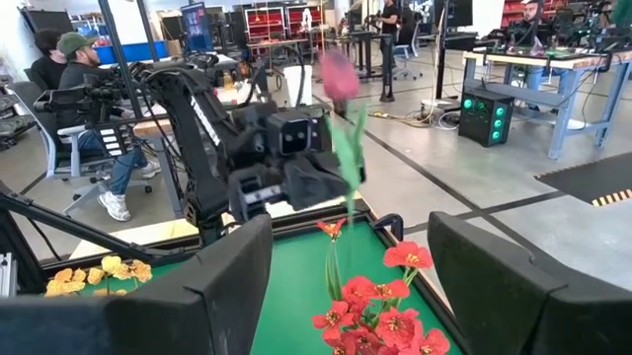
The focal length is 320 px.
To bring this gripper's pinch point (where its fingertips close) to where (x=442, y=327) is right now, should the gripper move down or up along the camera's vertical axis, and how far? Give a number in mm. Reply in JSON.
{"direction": "down", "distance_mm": 223}

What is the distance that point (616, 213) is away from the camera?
79.76 inches

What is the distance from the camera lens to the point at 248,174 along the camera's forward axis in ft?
1.238

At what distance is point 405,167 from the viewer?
289.6 centimetres

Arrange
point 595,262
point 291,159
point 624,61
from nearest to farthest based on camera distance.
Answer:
point 291,159
point 595,262
point 624,61

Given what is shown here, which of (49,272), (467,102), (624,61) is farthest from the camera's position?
(467,102)

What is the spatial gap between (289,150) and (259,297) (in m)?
0.326

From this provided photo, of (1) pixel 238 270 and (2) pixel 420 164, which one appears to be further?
(2) pixel 420 164

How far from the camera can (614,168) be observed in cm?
251.6

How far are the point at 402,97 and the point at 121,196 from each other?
4.044 m

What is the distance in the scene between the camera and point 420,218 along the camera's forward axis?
218.7cm

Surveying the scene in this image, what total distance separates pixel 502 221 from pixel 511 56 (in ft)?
5.661

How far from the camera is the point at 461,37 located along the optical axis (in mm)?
3518

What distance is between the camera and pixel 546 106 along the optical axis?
9.002 feet

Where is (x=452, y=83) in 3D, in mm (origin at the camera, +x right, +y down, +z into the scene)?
(1998, -1328, 4605)

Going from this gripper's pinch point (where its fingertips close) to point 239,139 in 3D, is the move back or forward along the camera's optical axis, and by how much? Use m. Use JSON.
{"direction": "forward", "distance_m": 0.350}

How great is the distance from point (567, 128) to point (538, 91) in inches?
15.90

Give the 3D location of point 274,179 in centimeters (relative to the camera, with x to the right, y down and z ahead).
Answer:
(-4.9, 0.6, 38.5)

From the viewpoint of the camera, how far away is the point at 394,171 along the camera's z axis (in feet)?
9.368

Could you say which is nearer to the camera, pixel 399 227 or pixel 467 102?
pixel 399 227

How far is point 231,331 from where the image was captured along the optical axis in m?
0.075

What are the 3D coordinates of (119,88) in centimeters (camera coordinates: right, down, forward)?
(-115.9, -51.5, 188.3)

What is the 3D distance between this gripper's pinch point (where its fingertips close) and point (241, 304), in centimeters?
4.3

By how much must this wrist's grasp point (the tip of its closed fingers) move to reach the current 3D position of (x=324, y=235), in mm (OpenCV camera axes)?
(11, 122, 633)

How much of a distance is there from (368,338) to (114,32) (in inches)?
78.68

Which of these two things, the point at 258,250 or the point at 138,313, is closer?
the point at 138,313

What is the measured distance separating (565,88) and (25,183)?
5043 millimetres
